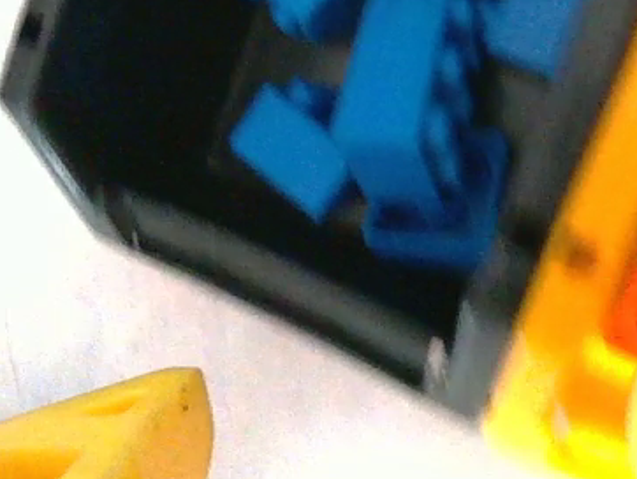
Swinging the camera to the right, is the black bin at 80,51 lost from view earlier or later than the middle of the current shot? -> earlier
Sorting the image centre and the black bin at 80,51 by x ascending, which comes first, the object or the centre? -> the object
